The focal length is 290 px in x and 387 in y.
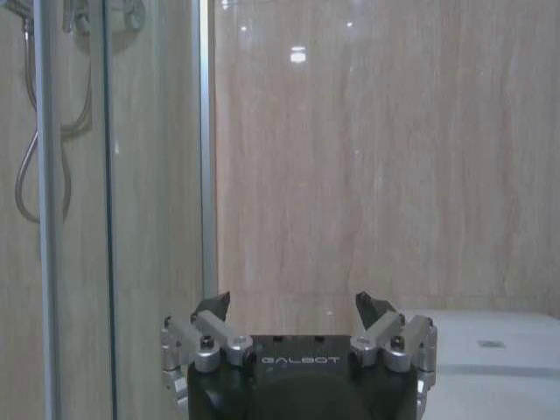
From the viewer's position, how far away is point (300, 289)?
2.388 feet

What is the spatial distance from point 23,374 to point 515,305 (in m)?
1.294

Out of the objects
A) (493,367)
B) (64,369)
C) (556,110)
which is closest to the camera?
(64,369)

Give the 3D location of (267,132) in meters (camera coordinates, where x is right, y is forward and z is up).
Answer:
(-0.035, 0.752, 0.163)

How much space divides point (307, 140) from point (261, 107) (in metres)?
0.142

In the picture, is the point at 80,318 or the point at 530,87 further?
the point at 530,87

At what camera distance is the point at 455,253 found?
68.4 cm

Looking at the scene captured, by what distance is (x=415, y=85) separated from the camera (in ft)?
2.317

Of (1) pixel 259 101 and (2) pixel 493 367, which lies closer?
(2) pixel 493 367

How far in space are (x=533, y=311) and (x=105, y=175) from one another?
0.908m

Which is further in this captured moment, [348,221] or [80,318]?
[348,221]

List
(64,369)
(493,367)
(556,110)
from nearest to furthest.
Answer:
(64,369) → (493,367) → (556,110)

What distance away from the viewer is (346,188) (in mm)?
721

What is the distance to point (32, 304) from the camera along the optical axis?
30.94 inches

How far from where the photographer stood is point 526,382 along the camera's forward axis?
46.9 centimetres

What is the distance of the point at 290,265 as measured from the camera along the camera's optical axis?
2.403ft

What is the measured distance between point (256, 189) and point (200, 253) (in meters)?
0.190

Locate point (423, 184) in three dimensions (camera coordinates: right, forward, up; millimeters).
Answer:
(357, 698, 57)

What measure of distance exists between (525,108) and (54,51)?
92.3 cm

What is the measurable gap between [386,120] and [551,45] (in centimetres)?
40.6

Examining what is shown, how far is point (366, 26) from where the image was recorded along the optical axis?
0.727 meters

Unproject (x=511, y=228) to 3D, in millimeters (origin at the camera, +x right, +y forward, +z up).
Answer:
(556, 669, -25)

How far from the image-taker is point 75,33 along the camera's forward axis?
1.178 ft
